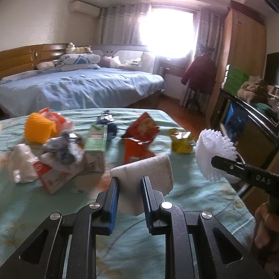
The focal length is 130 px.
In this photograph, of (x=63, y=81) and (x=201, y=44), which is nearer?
(x=63, y=81)

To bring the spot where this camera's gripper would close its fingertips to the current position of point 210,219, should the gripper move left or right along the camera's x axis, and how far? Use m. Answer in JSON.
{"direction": "right", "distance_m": 0.048}

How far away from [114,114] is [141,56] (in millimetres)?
1586

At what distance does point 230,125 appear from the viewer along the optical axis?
0.93 meters

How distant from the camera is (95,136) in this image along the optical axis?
0.676 feet

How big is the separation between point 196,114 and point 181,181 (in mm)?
2122

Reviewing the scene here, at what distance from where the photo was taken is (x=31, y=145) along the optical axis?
0.743 feet

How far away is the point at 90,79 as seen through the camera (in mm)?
586

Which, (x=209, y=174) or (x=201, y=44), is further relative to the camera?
(x=201, y=44)

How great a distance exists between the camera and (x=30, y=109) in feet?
1.38

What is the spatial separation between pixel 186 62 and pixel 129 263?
248.9cm

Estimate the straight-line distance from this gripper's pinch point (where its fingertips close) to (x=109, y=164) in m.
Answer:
0.11

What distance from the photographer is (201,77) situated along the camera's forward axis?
5.803 ft

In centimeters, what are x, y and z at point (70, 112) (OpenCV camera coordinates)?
(-20.8, -8.3, 37.1)

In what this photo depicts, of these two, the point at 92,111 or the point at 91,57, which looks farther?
the point at 91,57

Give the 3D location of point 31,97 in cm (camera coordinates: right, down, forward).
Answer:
(-45.6, -19.1, 42.1)

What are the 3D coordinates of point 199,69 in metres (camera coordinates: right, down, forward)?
(0.922, -1.065, 1.709)

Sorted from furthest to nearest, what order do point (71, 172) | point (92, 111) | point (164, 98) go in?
point (164, 98)
point (92, 111)
point (71, 172)

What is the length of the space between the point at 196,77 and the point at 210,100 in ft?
1.40

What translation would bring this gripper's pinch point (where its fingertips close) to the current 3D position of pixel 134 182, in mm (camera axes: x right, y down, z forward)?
(4, -4, -13)

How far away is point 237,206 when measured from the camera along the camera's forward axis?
18.8 centimetres

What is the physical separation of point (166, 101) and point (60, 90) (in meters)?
2.10

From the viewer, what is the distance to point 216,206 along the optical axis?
0.19 meters

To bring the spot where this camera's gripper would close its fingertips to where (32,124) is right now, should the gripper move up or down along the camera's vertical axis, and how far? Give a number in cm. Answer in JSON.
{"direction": "up", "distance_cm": 7.6}

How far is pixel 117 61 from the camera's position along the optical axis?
5.624ft

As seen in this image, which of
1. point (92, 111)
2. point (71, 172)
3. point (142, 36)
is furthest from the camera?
point (142, 36)

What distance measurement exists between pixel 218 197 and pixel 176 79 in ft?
7.83
